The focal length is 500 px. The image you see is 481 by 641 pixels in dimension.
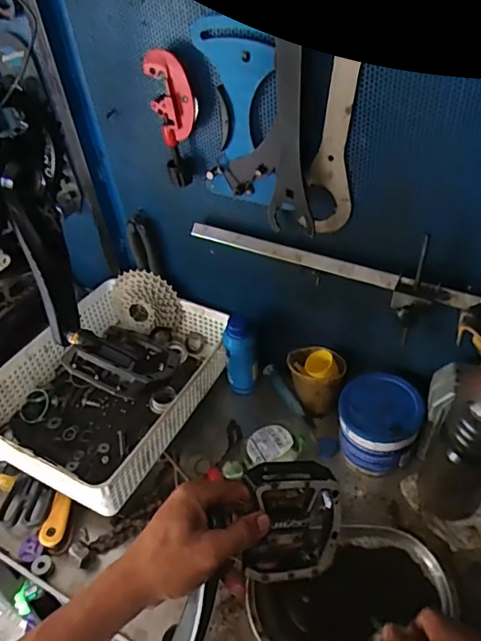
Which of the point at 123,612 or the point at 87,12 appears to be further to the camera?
the point at 87,12

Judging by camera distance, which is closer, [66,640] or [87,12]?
[66,640]

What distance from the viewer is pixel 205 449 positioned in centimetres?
72.2

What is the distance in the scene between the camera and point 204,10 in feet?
1.625

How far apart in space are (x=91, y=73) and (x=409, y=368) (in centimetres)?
55.5

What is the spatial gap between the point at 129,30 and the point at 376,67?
27.6 centimetres

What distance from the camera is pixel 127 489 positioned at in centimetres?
61.4

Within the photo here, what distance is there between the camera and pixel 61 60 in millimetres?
615

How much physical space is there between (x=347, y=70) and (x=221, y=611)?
0.584 metres

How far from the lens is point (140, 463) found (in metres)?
0.624

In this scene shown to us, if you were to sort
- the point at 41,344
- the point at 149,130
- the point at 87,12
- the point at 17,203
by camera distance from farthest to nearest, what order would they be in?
1. the point at 41,344
2. the point at 149,130
3. the point at 87,12
4. the point at 17,203

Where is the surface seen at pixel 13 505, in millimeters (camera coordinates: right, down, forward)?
(-303, 247, 666)

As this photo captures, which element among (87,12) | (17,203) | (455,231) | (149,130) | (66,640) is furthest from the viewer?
(149,130)

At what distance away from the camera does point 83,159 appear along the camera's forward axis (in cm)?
70.8

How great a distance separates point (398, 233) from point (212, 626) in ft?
1.578

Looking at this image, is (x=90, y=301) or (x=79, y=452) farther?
(x=90, y=301)

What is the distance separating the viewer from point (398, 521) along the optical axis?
62.9 centimetres

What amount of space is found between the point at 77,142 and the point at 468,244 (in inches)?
20.50

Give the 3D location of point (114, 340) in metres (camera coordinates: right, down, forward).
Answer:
(-0.139, 0.023, 0.552)

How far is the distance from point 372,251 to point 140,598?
41.3 centimetres

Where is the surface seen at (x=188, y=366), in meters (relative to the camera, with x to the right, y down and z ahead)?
(-0.082, 0.072, 0.781)

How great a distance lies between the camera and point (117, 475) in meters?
0.580

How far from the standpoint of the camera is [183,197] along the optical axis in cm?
68.1
